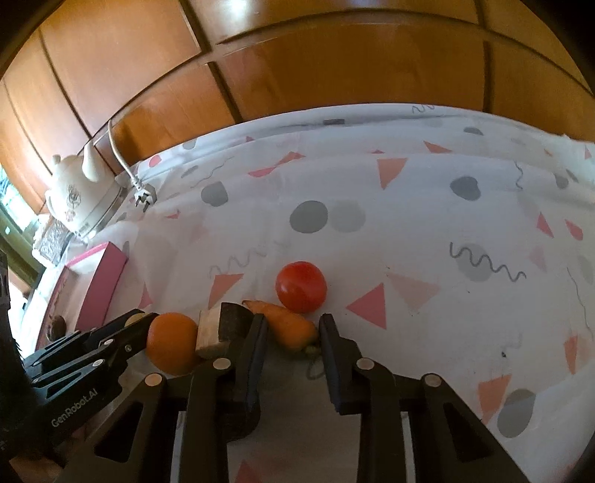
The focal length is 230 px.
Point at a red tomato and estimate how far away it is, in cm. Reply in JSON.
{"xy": [300, 285], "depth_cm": 12.4}
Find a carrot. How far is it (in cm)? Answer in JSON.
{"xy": [294, 331], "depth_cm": 11.1}
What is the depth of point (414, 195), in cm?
16.0
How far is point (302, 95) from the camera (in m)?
0.260
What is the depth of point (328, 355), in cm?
8.9
